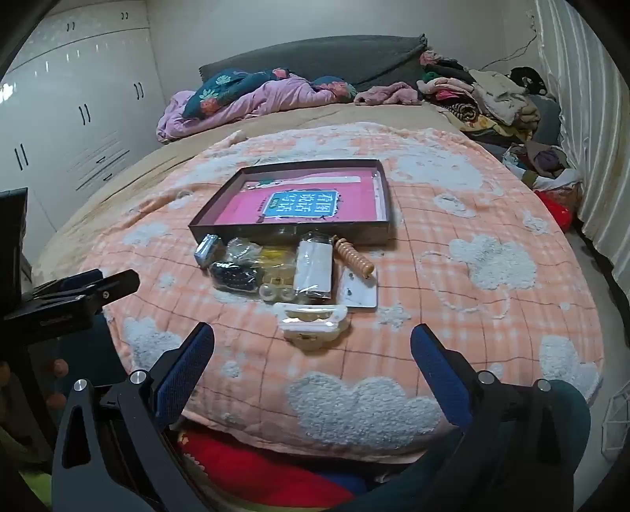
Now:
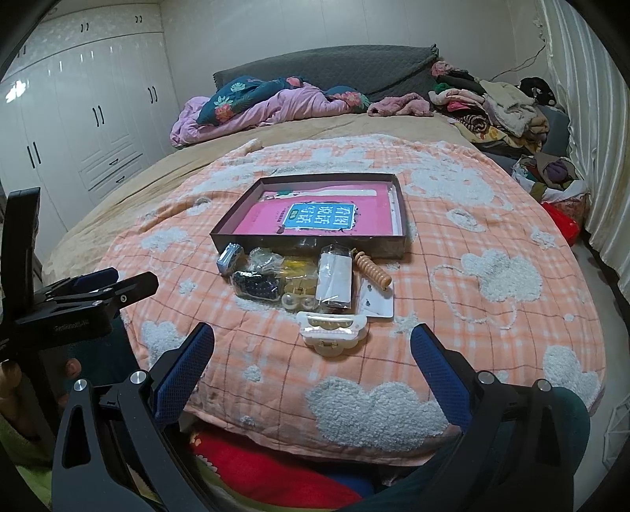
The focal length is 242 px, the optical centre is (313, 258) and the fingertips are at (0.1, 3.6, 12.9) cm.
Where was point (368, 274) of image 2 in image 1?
[349, 262]
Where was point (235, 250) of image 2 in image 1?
[213, 241]
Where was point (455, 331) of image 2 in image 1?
[444, 322]
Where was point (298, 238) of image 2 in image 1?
[277, 226]
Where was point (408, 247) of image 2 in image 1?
[392, 233]
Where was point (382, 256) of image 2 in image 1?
[365, 243]
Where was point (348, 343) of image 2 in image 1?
[328, 336]
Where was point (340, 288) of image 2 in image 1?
[320, 277]
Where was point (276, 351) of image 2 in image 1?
[254, 345]
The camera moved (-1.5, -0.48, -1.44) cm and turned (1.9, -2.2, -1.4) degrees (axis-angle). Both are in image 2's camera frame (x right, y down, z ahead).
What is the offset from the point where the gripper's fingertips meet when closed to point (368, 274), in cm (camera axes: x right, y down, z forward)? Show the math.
Match in image 1: (349, 262)
Lens distortion: small
With the camera's turn undone = (349, 262) rotated by (-1.9, 2.2, 1.4) degrees = (358, 271)
Parallax in x = 358 - 368 = -10 px
Pixels from centre = 358 - 313 = 45 px
Depth = (focal length * move right - pixels from centre * move ahead) / parallax = (242 * (-1.5) - 45 * (-1.44)) / (-10) = (-363 - (-64.8)) / (-10) = -298.2 / (-10) = 29.8 cm
Right of the camera = (x - centre x) * depth / focal length = (368 - 313) * 29.8 / 242 = 6.8 cm
Down from the camera = (y - centre y) * depth / focal length = (274 - 258) * 29.8 / 242 = 2.0 cm
Offset = (right, down, depth) - fingertips = (6.8, 2.0, 29.8) - (0.1, 3.6, 12.9) = (6.7, -1.6, 16.9) cm
Would closing now pinch that exact spot? no
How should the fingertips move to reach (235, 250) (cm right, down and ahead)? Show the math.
Match in image 1: (213, 241)
Lens distortion: too large to triangulate
Depth: about 34.5 cm
Right of the camera: about -11.5 cm
Down from the camera: about -1.2 cm
Offset = (right, down, depth) - fingertips = (-11.5, -1.2, 34.5) - (0.1, 3.6, 12.9) = (-11.6, -4.8, 21.6) cm
Would closing now pinch that exact spot? no
